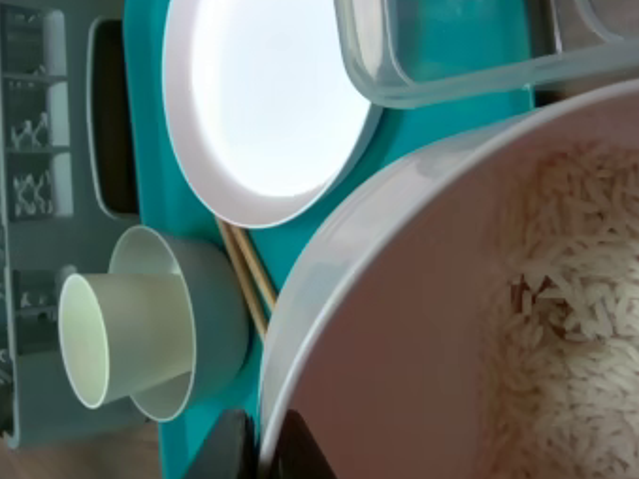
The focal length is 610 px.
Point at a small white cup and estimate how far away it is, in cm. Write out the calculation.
Location: (123, 312)
Opposite edges: (126, 274), (126, 396)
Size in pixels = 396 - 274 = 122 px
Physical size ≈ 6.9 cm
Depth = focal length * physical size / size in pixels = 610 * 6.9 / 122 = 34.5 cm
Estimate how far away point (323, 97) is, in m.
0.303
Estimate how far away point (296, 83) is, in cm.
32.0
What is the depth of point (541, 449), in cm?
14.3
